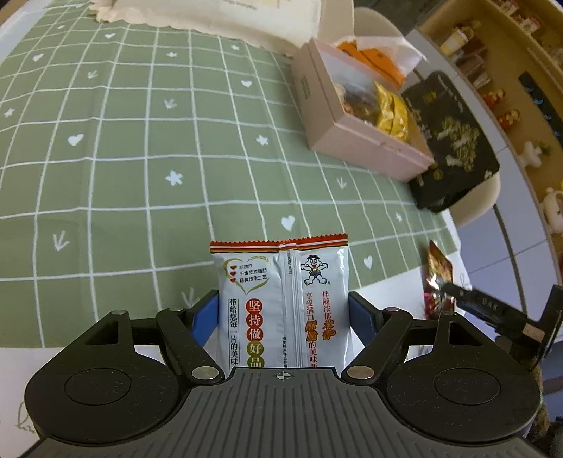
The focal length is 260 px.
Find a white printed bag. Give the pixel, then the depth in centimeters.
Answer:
[218, 13], 30.6 centimeters

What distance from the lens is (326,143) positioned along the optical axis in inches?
11.81

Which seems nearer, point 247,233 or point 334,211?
point 247,233

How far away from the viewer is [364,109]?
399mm

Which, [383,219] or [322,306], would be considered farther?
[383,219]

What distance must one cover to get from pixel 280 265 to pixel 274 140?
0.634 ft

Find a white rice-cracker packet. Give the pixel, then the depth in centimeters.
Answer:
(281, 292), 13.4 centimeters

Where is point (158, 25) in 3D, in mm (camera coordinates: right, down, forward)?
(-188, -319, 277)

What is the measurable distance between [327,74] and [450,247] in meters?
0.354

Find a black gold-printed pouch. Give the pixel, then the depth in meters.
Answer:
[454,140], 0.346 meters

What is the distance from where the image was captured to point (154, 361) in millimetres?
61

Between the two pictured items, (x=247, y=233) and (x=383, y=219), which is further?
(x=383, y=219)

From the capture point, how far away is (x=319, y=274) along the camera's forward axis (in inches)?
5.39

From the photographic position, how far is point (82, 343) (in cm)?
6.1

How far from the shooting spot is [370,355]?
2.65 inches

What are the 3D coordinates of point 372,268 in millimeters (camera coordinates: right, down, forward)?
(104, 40, 286)

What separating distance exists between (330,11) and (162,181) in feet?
2.366

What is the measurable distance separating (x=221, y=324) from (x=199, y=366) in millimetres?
66

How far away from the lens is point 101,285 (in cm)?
15.1

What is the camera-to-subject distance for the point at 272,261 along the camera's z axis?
0.453 ft

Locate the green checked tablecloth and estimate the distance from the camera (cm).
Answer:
(140, 158), 20.0 cm

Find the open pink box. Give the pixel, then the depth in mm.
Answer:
[337,116], 267 mm
